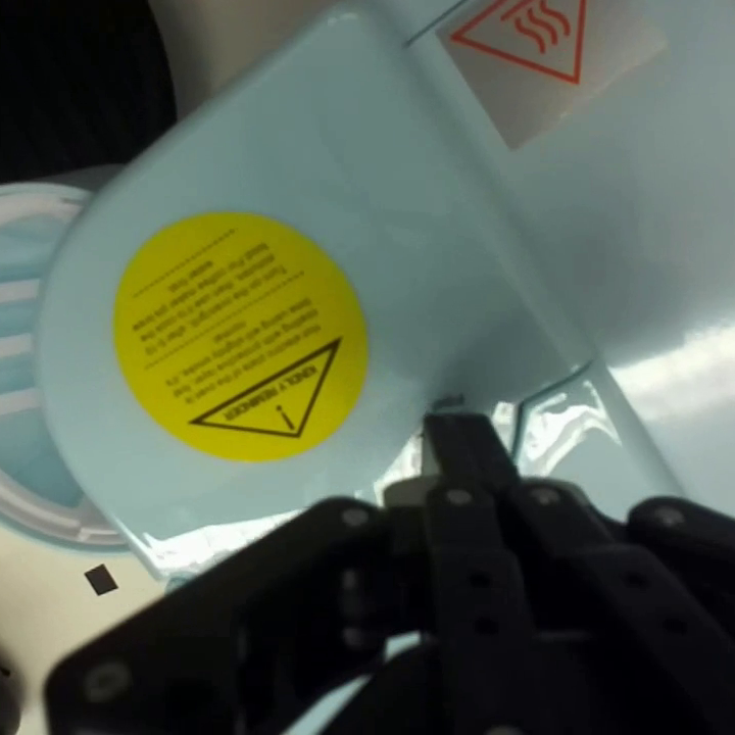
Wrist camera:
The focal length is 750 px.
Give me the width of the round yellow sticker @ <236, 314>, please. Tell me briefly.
The breadth of the round yellow sticker @ <236, 314> is about 6.4 cm.

